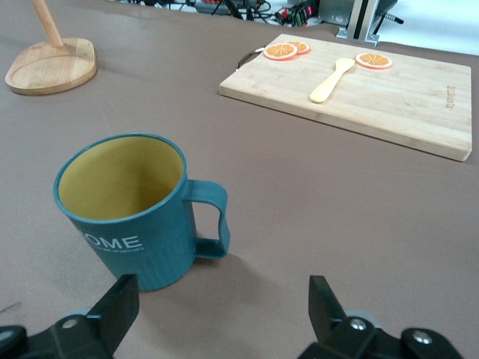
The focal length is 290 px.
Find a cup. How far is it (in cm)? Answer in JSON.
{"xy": [125, 191], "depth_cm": 24.6}
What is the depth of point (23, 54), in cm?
53.2
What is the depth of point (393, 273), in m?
0.237
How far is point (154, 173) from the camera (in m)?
0.238
